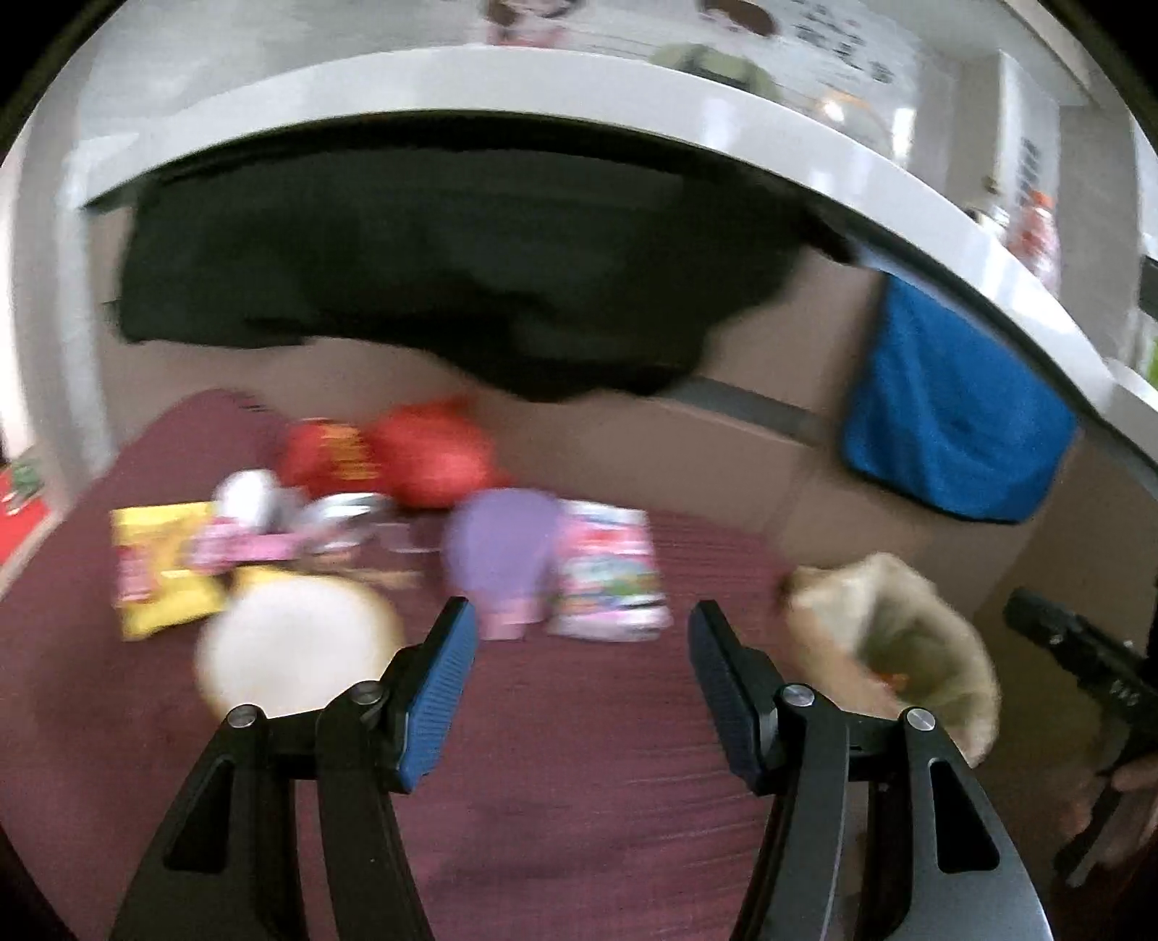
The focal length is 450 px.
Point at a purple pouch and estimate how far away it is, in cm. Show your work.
Position in the image: (498, 558)
Edge pixels: (443, 549), (550, 573)
Size in the image = √((550 - 443)² + (573 - 549)²) = 110 px
True size ≈ 6.9 cm
Distance = focal length · true size / size in the image = 450 · 6.9 / 110 = 28.2 cm
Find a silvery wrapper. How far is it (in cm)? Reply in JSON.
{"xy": [340, 516], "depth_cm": 23.8}
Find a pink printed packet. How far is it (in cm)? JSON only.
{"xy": [613, 573], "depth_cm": 28.0}
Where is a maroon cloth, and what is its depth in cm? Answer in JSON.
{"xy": [579, 762], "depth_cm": 19.5}
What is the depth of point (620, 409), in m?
0.333
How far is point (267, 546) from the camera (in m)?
0.225
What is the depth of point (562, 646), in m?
0.255
